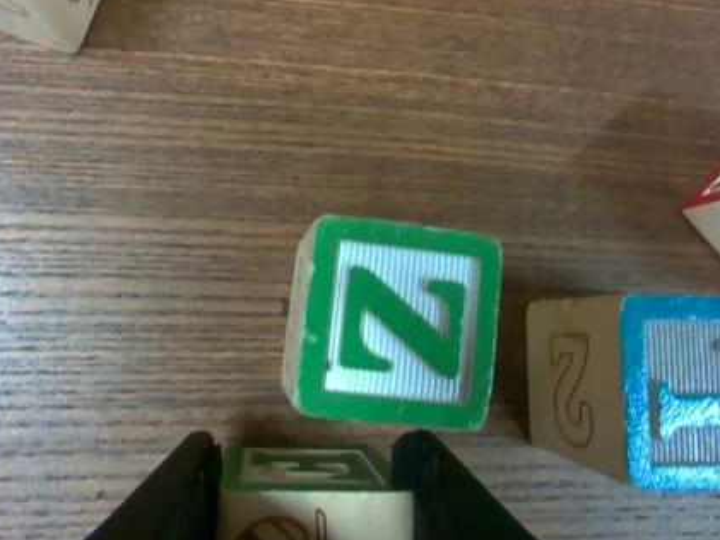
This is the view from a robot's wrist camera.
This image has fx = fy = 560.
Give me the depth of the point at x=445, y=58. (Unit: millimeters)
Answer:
126 millimeters
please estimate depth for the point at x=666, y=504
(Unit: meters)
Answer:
0.13 meters
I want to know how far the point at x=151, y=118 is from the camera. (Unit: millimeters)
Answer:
113 millimeters
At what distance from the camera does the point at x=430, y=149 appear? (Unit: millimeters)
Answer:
124 millimeters
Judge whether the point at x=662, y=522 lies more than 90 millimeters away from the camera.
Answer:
yes
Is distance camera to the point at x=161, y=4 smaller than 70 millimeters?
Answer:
no
